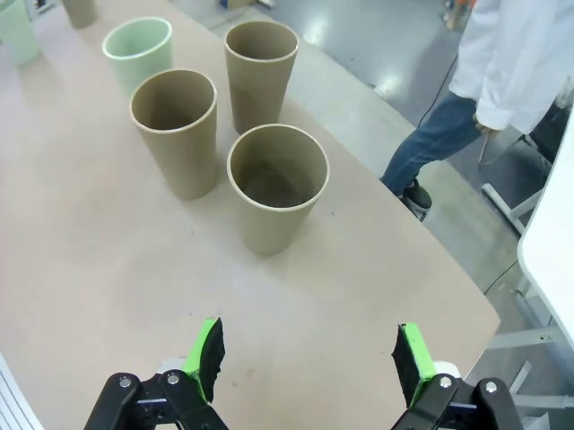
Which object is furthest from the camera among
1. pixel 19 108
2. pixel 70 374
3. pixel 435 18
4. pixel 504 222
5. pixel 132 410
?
pixel 435 18

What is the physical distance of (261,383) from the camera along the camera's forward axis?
1.137 feet

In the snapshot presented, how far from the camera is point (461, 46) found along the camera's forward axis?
0.697 m

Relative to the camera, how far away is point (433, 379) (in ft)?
0.280

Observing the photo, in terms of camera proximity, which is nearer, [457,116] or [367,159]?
[457,116]

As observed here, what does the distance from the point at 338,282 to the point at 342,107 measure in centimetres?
148.1

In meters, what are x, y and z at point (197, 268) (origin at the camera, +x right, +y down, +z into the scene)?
(-0.110, 0.052, 0.386)

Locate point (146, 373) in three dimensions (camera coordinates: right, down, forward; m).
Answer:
(-0.167, 0.175, 0.332)

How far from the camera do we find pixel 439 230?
146.7cm

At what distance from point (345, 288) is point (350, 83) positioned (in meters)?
1.663

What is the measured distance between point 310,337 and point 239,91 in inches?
12.35

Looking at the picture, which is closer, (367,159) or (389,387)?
(389,387)

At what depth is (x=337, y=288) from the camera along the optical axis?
0.400 metres

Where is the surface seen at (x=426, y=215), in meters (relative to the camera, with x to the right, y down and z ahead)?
(0.692, -0.056, 1.486)

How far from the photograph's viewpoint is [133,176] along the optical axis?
420 millimetres

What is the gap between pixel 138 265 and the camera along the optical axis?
377 mm

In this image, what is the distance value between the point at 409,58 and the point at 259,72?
2.108m

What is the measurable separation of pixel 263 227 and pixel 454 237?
145.5 centimetres

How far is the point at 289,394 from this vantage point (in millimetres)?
345

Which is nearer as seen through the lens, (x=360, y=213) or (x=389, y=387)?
(x=389, y=387)

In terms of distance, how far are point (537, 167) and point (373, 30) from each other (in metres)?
1.563

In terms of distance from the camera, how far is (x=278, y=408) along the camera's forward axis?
0.338 m

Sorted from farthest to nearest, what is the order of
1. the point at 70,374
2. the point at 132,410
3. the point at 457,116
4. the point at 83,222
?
the point at 457,116
the point at 83,222
the point at 70,374
the point at 132,410
